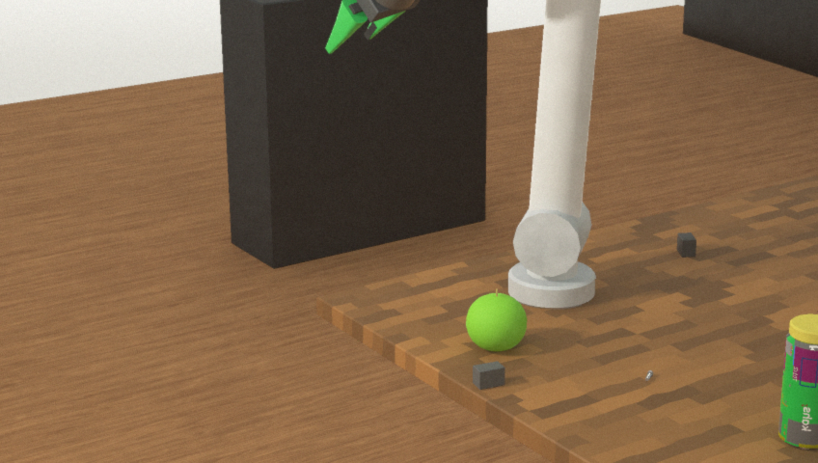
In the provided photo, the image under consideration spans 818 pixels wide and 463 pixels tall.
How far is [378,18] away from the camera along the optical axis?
2031mm

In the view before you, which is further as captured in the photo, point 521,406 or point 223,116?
point 223,116

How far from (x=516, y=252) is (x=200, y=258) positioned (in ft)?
8.00

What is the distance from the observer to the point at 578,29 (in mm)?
2023

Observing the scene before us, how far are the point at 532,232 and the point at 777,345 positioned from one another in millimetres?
369

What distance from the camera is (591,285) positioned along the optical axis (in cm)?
215.7

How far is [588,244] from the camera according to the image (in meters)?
2.40

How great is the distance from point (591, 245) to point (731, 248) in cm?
22.0

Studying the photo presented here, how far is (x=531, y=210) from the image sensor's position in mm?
2139

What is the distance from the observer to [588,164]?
209.89 inches

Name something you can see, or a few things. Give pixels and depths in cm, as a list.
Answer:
- block [488,375]: 188.6 cm

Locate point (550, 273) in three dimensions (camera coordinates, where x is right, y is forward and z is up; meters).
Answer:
(0.201, 2.128, -0.060)

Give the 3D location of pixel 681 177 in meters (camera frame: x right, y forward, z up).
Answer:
(0.941, 5.172, 0.185)

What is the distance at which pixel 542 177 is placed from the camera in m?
2.10

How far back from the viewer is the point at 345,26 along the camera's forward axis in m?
2.06

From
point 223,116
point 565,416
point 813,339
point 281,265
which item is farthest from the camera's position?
point 223,116

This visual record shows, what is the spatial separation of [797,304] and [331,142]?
2.36 meters

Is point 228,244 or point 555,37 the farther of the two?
point 228,244
